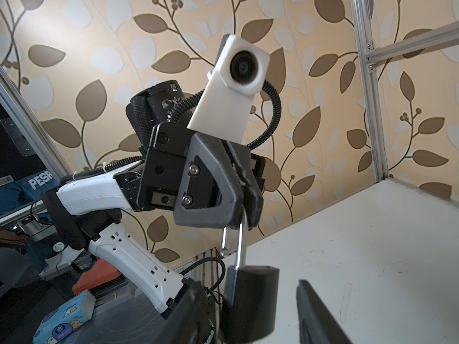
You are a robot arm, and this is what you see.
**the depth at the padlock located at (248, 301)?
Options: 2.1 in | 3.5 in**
3.5 in

